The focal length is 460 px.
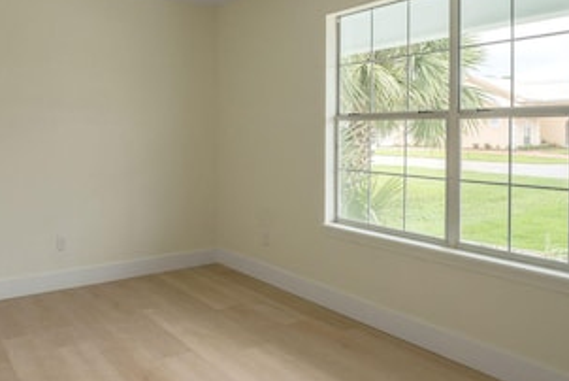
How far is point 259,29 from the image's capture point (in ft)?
13.6

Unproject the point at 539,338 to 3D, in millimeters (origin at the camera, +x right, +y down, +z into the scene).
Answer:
(1259, 719, 2658)

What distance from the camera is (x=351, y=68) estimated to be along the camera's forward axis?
11.8 ft

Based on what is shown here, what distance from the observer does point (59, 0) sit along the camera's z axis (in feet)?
11.8

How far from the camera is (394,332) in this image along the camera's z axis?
3286 millimetres

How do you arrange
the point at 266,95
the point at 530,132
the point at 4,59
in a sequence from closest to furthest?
the point at 530,132, the point at 4,59, the point at 266,95

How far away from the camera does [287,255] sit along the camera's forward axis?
4097mm

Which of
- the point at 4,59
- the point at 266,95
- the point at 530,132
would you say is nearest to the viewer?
the point at 530,132

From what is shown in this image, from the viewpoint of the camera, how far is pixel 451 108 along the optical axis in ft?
9.75

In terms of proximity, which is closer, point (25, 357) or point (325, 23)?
point (25, 357)

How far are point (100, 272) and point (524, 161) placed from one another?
3.39 m

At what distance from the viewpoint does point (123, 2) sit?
13.0ft

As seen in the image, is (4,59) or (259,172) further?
(259,172)

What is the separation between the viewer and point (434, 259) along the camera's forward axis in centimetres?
305

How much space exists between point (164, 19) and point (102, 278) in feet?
8.20

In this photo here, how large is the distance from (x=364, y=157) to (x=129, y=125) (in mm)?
2158

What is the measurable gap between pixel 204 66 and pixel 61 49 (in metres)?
1.43

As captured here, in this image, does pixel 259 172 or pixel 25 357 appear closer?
pixel 25 357

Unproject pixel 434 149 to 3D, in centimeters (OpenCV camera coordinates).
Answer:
(94, -29, 314)

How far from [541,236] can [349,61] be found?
68.6 inches

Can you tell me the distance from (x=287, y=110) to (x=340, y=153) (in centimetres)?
60

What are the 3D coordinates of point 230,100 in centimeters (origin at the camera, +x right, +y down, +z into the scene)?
(-57, -92, 456)

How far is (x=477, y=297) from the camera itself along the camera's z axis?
2.88 m
